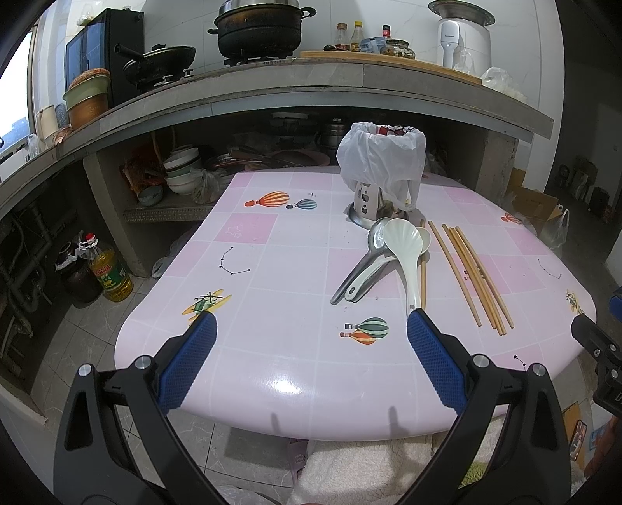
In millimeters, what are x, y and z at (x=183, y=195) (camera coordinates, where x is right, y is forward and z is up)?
(-489, 795, 193)

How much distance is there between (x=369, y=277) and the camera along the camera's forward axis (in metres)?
0.313

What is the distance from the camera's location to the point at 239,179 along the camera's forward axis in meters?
0.564

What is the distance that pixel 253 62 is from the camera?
1.836 ft

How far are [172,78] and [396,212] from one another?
747 millimetres

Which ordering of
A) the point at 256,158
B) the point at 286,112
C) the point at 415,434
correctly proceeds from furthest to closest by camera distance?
1. the point at 286,112
2. the point at 256,158
3. the point at 415,434

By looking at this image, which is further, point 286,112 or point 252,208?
point 286,112

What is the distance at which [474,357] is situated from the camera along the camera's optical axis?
64 millimetres

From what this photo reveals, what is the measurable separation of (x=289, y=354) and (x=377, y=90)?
0.510m

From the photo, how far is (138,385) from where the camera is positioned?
0.165 ft

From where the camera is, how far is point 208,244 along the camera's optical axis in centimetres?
38.4

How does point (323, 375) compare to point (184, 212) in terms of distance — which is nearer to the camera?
point (323, 375)

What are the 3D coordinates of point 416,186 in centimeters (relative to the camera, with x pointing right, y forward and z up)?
(17.5, 36.7, 10.2)

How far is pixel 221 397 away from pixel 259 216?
13.08 inches

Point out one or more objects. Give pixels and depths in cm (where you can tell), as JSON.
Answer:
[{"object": "large white ladle", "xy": [404, 253], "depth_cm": 32.1}, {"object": "concrete counter", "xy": [311, 86], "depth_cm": 42.7}, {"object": "pink table", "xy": [272, 350], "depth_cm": 23.0}, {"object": "oil bottle", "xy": [107, 272]}, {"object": "white plastic bag", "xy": [379, 171], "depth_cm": 33.2}]

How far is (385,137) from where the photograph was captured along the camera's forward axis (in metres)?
0.305

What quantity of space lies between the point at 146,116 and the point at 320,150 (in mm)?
643

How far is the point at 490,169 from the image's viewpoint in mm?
533
